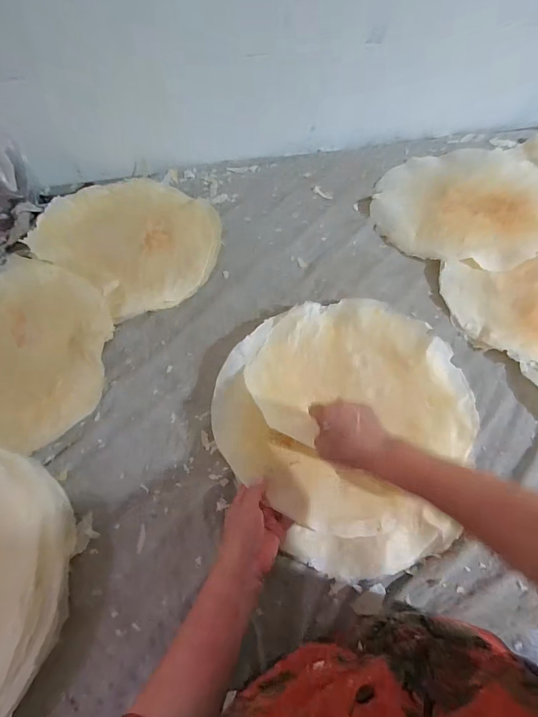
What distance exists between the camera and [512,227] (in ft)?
2.53

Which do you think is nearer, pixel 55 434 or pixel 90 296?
pixel 55 434

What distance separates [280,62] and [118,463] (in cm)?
86.2

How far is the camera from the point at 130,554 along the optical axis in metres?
0.51

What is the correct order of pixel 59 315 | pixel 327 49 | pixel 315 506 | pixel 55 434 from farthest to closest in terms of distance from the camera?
1. pixel 327 49
2. pixel 59 315
3. pixel 55 434
4. pixel 315 506

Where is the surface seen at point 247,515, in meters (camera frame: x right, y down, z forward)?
(-0.027, 0.194, 0.460)

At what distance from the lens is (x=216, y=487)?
1.815ft

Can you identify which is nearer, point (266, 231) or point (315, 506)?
point (315, 506)

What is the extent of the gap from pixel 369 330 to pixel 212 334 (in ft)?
0.93

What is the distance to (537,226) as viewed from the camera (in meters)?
0.76

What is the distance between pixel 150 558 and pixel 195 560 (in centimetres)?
6.4

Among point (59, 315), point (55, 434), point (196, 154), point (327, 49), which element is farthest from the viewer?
point (196, 154)

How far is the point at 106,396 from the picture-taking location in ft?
2.07

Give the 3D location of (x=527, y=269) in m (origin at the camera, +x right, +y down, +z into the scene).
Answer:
(0.498, -0.172, 0.717)

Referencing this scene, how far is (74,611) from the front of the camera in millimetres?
490

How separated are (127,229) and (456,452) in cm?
76.7

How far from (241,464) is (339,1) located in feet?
2.92

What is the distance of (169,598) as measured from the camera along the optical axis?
0.49 metres

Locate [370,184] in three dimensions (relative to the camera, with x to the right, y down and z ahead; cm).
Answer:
(23.8, -40.7, 86.9)

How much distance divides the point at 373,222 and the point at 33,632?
86.9 cm

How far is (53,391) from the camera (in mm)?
634

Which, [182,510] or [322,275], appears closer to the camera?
[182,510]

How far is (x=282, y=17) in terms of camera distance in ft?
2.40
